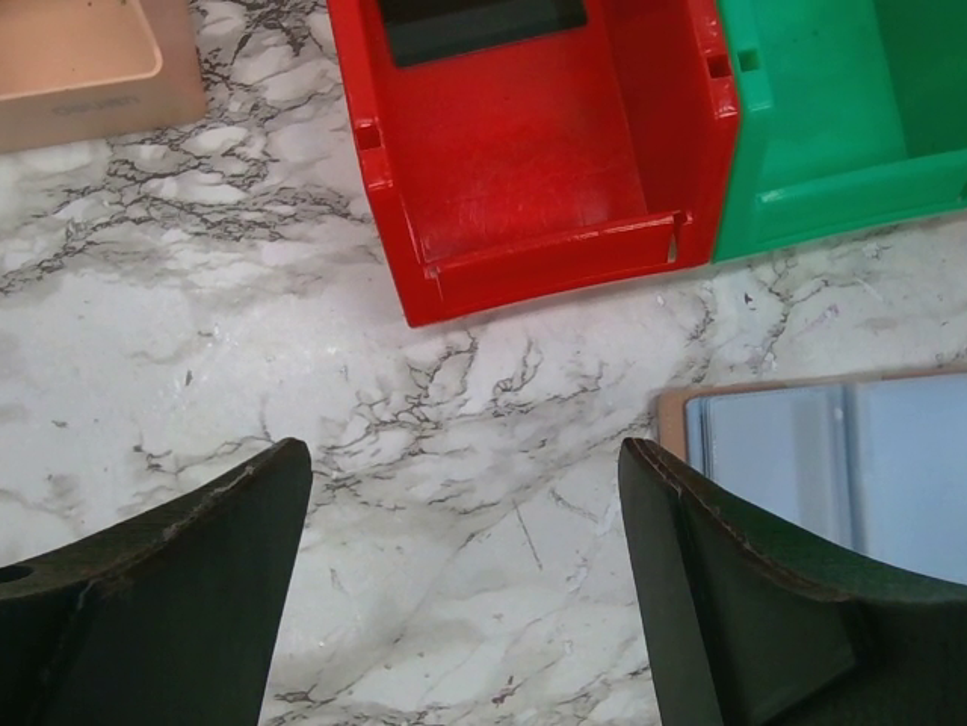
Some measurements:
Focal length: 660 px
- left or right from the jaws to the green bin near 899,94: Right
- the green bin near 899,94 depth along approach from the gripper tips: 0.191 meters
